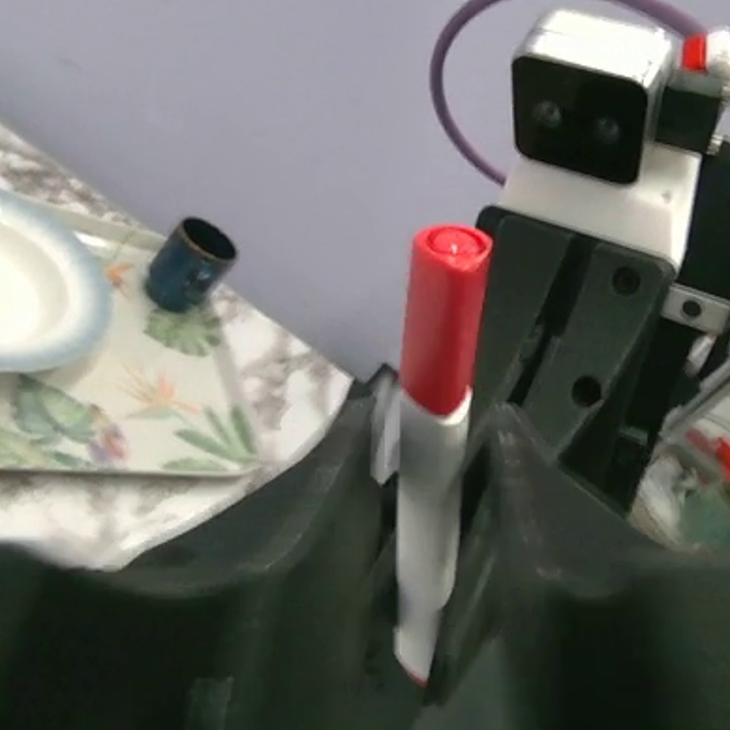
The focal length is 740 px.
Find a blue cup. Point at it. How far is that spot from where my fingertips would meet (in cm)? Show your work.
Where the fingertips would meet: at (433, 419), depth ~ 14.9 cm
Blue cup: at (194, 259), depth ~ 68.8 cm
Ahead = object depth - fingertip depth = 68.8 - 14.9 = 53.9 cm
Right of the fingertips ~ -24.7 cm
Down from the fingertips ~ -8.1 cm
Total distance = sqrt(ahead**2 + right**2 + down**2) = sqrt(53.9**2 + (-24.7)**2 + (-8.1)**2) = 59.8 cm
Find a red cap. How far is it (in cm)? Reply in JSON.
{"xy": [449, 261], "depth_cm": 10.7}
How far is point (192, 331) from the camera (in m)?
0.727
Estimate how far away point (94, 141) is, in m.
0.821
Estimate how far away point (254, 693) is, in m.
0.062
